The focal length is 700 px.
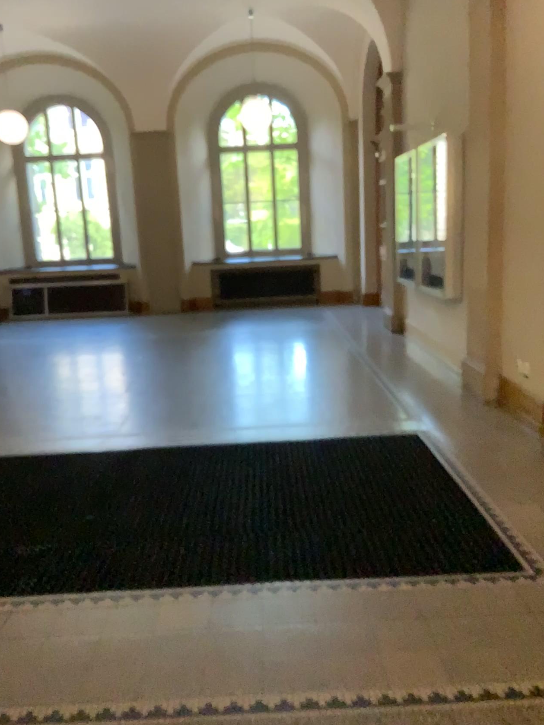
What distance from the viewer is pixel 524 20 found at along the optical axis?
4.71 meters

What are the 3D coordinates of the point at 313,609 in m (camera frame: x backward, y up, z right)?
(-2.69, -0.95, 0.16)

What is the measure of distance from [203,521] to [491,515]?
1434mm

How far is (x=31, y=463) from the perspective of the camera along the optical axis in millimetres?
4573

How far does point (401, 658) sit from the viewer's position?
2.36 metres

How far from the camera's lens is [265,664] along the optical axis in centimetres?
235

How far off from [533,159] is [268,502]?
2828 millimetres

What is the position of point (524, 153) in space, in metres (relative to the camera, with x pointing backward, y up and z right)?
(-4.73, 1.41, 1.70)

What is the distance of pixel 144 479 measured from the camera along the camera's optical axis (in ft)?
13.9

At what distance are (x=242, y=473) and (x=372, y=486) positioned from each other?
32.5 inches

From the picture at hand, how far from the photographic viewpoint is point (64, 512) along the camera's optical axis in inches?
149

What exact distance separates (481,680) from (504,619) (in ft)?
1.33

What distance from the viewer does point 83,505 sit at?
12.6 ft

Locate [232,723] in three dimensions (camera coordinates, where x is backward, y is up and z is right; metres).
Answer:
(-2.08, -1.07, -0.12)

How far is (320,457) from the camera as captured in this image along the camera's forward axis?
178 inches

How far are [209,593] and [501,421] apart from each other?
2.89 m

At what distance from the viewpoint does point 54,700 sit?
7.25 feet

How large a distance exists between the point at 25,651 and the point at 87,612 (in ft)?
0.98
